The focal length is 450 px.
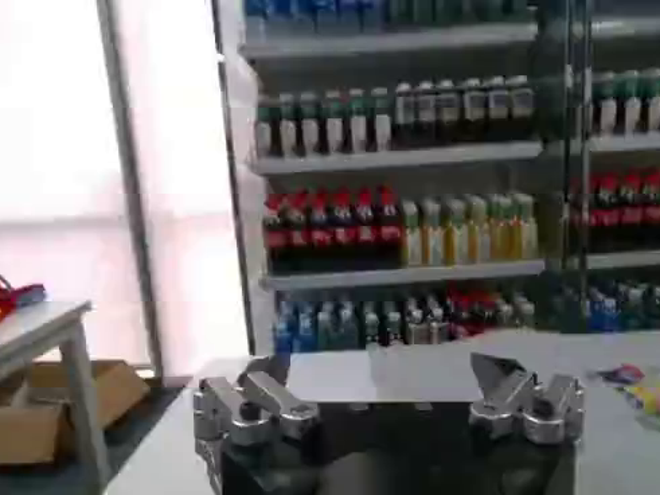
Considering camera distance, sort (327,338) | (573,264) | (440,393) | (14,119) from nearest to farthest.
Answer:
(440,393), (573,264), (327,338), (14,119)

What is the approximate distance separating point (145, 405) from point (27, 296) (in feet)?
3.949

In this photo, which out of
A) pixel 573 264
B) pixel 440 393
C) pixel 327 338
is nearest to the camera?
pixel 440 393

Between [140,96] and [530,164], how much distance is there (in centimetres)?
162.1

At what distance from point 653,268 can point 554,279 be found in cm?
50.4

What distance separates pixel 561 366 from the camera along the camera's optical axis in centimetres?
54.3

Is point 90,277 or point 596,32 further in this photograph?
point 90,277

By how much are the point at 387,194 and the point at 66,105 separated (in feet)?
4.975

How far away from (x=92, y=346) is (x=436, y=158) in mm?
1871

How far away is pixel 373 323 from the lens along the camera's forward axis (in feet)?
4.631

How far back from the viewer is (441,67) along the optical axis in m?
1.561

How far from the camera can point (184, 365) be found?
2181 millimetres

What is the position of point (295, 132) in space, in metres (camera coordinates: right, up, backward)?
(-0.104, 0.349, -1.362)

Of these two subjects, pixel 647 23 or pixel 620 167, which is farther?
pixel 620 167

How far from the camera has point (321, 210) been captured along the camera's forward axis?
1.384 m

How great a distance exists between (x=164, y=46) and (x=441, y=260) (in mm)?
1473

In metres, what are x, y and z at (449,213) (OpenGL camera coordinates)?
(0.376, 0.107, -1.372)

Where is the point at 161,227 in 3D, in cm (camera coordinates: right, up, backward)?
(-75.9, 8.8, -206.0)

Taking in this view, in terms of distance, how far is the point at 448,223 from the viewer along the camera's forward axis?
1.377 m

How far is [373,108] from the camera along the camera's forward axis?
1360 mm

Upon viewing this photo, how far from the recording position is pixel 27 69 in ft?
6.488

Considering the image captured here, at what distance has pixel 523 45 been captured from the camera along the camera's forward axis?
1347mm
